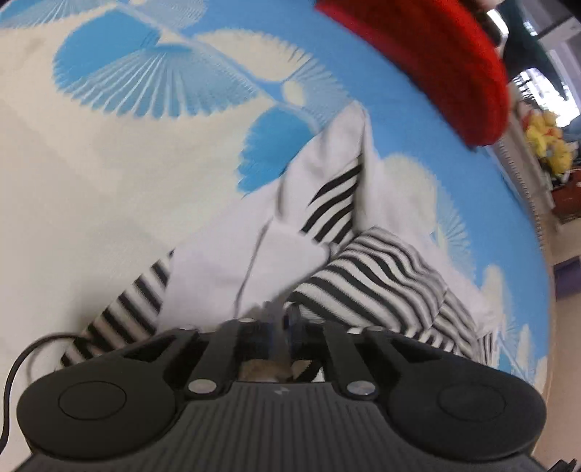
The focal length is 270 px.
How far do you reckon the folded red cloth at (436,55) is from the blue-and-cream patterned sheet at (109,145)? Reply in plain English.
The distance separating the folded red cloth at (436,55) and the blue-and-cream patterned sheet at (109,145) is roughly 0.632 m.
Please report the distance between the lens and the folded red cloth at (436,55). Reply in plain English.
The folded red cloth at (436,55) has a depth from the camera of 0.419 m.
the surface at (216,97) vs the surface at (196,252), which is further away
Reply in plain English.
Depth comparison of the surface at (216,97) and the surface at (196,252): the farther is the surface at (216,97).
